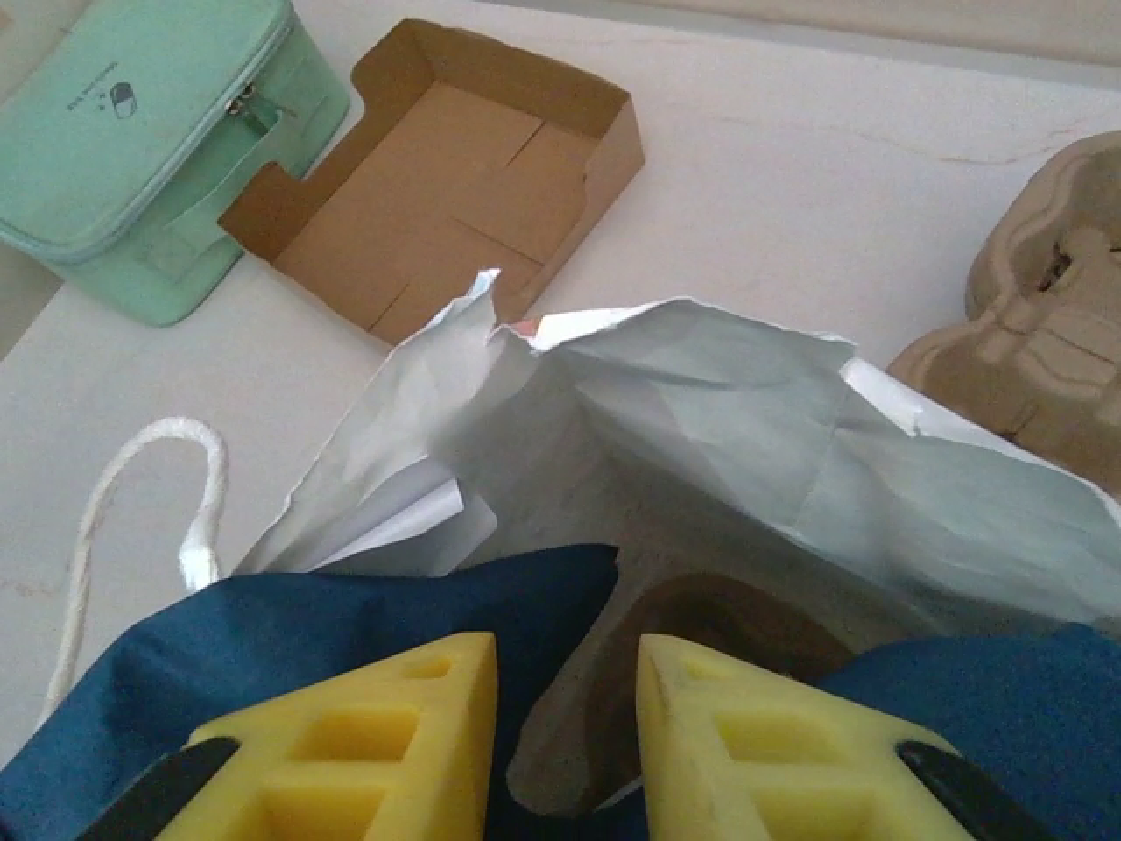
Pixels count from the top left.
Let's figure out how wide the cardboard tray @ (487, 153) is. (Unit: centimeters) 21.5 cm
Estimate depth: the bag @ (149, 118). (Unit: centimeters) 48.3 cm
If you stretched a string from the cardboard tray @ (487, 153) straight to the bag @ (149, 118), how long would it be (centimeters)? 24.0 cm
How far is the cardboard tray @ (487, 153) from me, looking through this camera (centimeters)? 49.4 cm
